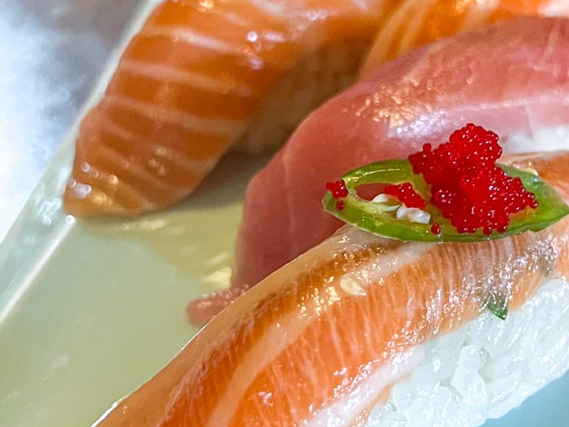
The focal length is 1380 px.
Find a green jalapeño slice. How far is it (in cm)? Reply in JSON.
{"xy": [417, 213], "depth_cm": 18.2}
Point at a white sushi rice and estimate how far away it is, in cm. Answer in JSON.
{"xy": [484, 369], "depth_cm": 18.9}
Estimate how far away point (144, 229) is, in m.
0.23
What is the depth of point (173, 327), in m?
0.21
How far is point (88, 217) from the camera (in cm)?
23.3
